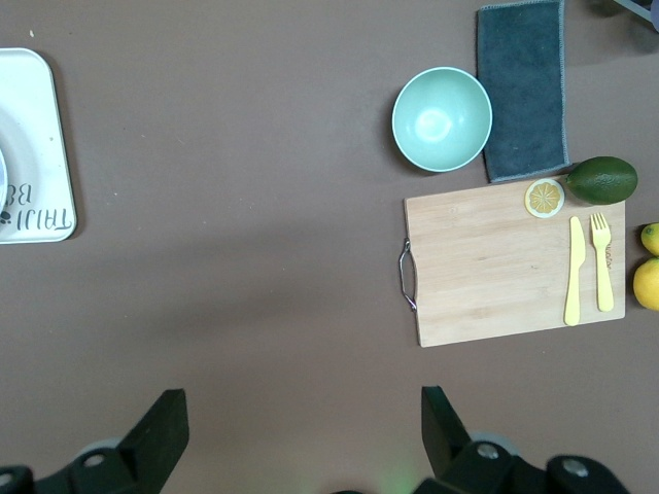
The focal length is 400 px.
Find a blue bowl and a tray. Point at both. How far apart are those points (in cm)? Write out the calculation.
Blue bowl: at (443, 108), depth ≈ 56.0 cm
Tray: at (37, 213), depth ≈ 57.9 cm
Gap across the image ≈ 60.7 cm
Depth gap = 57.9 - 56.0 = 1.9 cm
Distance = √(gap across the image² + depth gap²) = √(60.7² + 1.9²) = 60.7 cm
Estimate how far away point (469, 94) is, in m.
0.538
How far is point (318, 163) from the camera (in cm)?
58.1
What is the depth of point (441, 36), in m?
0.554
